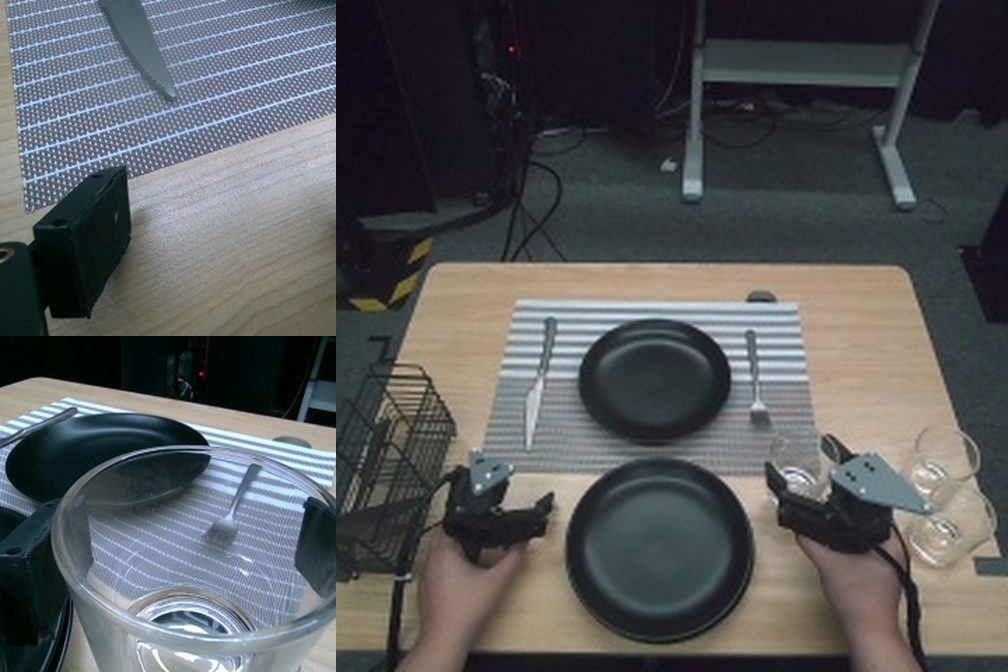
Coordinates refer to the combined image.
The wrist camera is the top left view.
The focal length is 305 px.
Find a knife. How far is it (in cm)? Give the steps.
Location: (140, 42)
Endpoints: (126, 55), (154, 40)
Size in pixels = √((154 − 126)² + (55 − 40)²) = 32 px
Physical size ≈ 1.6 cm
Depth = focal length × physical size ÷ size in pixels = 305 × 1.6 ÷ 32 = 15.2 cm
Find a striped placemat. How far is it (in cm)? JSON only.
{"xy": [262, 69], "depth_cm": 13.9}
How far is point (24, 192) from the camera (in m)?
0.108
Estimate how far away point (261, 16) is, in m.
0.158
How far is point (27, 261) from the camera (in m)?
0.057
